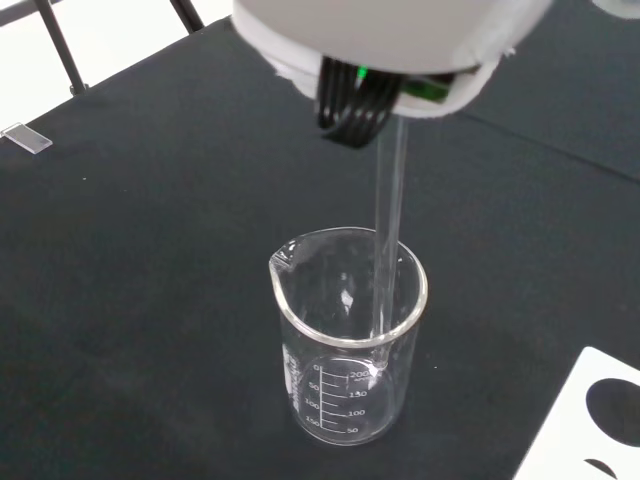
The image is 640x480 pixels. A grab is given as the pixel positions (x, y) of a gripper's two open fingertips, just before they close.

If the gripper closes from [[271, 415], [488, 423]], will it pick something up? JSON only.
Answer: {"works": false, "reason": "slips"}

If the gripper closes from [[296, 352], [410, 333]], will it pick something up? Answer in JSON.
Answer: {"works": false, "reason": "too_narrow"}

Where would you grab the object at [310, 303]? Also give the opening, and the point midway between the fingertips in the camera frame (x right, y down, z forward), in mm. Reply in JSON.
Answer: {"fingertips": [[249, 314], [440, 323]], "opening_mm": 90, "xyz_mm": [10, 37, 288]}

